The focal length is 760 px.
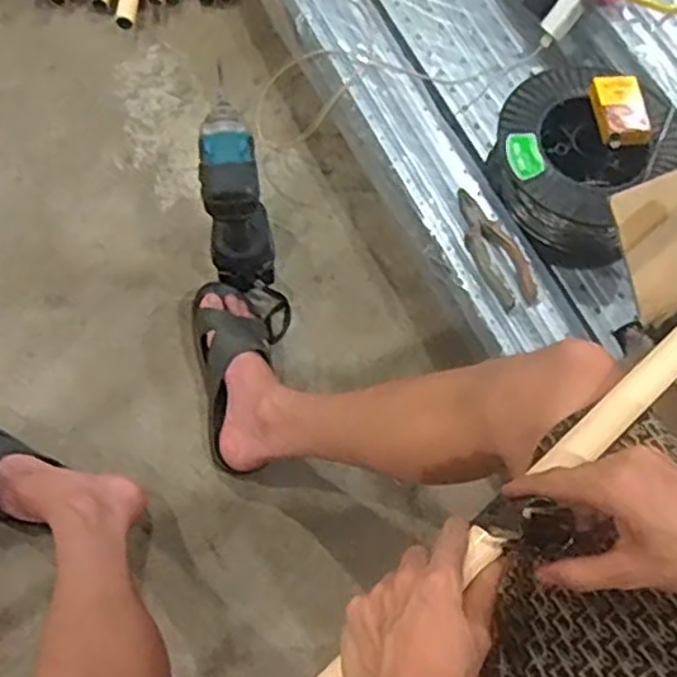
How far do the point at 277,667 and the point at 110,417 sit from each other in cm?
37.6

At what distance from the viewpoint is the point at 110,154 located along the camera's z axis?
114.7cm

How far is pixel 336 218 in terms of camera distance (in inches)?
43.63

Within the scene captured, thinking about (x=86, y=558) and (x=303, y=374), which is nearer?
(x=86, y=558)

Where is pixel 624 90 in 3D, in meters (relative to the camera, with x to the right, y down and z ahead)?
(0.352, -0.302, 0.937)

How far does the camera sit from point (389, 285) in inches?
42.09

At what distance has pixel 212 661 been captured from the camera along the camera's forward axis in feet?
2.76

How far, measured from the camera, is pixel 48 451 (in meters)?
0.95

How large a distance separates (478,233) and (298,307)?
0.28 m

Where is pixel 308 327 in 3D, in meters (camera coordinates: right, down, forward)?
(-0.039, -0.013, 1.041)

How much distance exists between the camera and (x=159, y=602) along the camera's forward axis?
872 millimetres

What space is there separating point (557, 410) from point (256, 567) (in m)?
0.48

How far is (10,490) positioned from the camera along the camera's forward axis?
85.9cm

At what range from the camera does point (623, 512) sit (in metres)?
0.40

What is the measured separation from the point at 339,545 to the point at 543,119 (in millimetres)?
589

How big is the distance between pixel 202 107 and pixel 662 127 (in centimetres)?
65.3

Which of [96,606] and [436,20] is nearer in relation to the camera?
[96,606]

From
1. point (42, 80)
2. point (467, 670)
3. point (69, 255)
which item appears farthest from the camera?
point (42, 80)

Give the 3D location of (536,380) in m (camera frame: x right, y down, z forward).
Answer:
(0.159, 0.034, 0.596)

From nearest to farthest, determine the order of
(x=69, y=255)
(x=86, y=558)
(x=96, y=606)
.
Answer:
(x=96, y=606), (x=86, y=558), (x=69, y=255)

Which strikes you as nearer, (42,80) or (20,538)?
(20,538)

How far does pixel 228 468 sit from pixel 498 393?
0.42 meters

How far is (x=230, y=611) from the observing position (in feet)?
2.85
